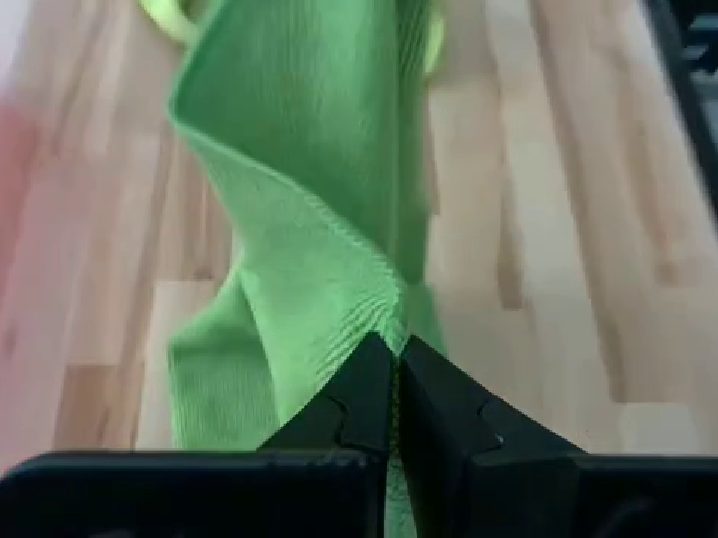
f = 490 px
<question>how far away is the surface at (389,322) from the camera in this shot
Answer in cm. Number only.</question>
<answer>11</answer>
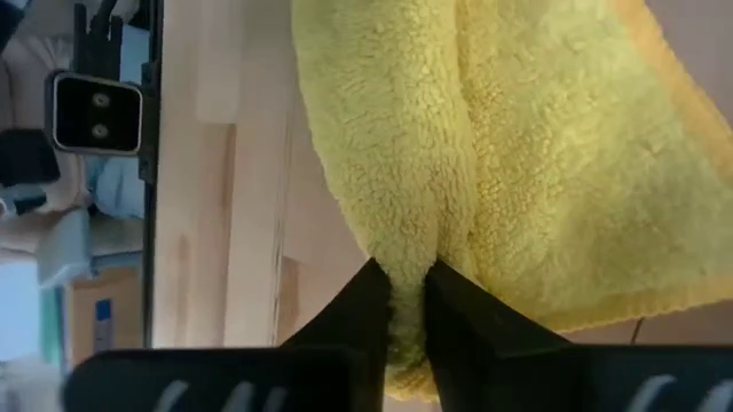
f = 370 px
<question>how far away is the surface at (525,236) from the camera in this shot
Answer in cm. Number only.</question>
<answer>9</answer>
